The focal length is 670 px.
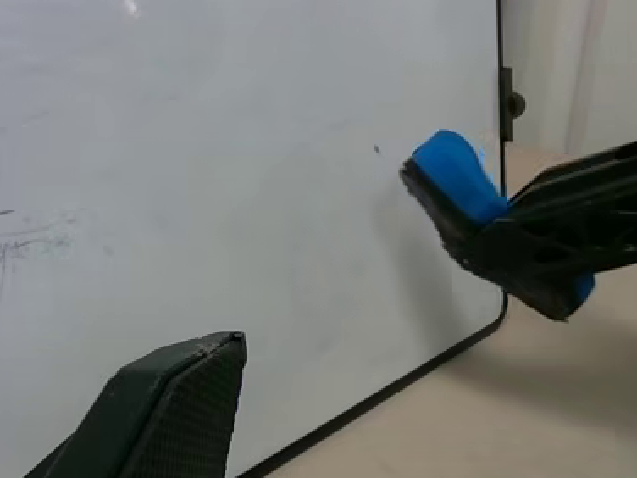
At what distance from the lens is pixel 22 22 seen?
0.526 ft

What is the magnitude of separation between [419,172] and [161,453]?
127 millimetres

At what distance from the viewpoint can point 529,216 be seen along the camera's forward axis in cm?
17.0

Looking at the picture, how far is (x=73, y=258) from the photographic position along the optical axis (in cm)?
17.3

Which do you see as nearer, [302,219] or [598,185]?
[598,185]

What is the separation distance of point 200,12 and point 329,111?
0.051 metres

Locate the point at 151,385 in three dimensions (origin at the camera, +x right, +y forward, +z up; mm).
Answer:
(-19, 76, -17)

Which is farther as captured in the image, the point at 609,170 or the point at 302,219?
the point at 302,219

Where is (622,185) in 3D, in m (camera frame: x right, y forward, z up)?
(0.075, 0.159, 0.014)

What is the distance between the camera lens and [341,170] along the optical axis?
8.80 inches

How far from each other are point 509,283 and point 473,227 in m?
0.019

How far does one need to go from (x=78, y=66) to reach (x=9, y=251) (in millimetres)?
47

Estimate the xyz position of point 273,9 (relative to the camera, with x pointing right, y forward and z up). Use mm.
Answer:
(-12, 203, 67)

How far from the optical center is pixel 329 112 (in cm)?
22.0

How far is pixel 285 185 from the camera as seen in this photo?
0.689ft

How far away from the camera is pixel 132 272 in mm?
183

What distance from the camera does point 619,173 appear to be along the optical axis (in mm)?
162

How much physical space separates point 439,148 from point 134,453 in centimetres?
13.4

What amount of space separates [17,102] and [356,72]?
4.16 inches

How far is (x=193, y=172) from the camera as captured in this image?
0.627 feet
